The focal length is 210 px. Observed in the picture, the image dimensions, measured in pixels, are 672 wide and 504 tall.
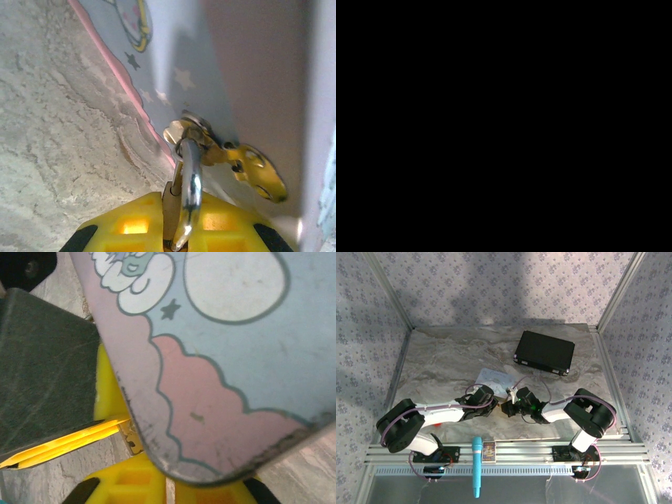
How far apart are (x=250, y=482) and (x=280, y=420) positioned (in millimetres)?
34

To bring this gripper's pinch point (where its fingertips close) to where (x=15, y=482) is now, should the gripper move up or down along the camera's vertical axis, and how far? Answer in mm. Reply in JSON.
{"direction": "down", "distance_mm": 66}

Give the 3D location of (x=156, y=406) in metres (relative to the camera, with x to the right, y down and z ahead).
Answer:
(-0.003, 0.007, 0.048)

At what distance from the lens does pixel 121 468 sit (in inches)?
2.79

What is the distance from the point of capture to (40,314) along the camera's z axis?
65mm

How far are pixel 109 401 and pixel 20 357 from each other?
28mm

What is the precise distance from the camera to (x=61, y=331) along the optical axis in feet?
0.214

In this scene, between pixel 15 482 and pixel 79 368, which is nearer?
pixel 79 368

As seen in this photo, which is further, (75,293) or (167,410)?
(75,293)

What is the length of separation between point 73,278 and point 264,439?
32.5 cm

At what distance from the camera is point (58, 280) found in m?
0.315

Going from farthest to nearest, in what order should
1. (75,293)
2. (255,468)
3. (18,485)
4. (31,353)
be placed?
(75,293), (18,485), (31,353), (255,468)

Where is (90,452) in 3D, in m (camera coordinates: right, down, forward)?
(-0.060, 0.057, 0.156)

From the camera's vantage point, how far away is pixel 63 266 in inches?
12.78

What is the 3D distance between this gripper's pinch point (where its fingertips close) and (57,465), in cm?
13.0

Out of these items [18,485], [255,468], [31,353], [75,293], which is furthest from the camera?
[75,293]

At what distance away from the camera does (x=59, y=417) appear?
2.16 inches

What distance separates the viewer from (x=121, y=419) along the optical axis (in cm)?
7.3

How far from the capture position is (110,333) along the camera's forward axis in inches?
2.40

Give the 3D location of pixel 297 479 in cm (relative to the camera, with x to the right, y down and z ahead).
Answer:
(5.4, 4.3, 8.5)

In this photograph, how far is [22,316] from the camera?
6.2cm

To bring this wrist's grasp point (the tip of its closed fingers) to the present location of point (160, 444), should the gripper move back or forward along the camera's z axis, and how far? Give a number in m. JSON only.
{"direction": "back", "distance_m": 0.047}

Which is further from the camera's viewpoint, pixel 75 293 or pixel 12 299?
pixel 75 293

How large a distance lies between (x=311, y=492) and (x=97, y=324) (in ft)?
0.339

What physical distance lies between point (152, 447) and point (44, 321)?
0.052 m

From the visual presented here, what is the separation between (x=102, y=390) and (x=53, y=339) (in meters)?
0.022

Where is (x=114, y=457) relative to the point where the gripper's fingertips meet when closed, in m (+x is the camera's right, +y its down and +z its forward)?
(-0.039, 0.020, 0.049)
